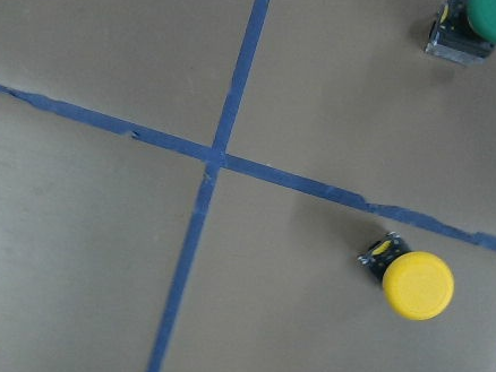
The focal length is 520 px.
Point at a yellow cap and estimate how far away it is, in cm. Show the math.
Position in the image: (418, 282)
Edge pixels: (383, 285), (453, 285)
Size in pixels = 453 - 383 = 70 px
Physical size ≈ 3.8 cm
Distance = focal length * physical size / size in pixels = 520 * 3.8 / 70 = 28.2 cm
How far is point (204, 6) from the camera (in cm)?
34.7
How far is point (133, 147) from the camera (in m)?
0.357
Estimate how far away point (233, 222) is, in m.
0.361
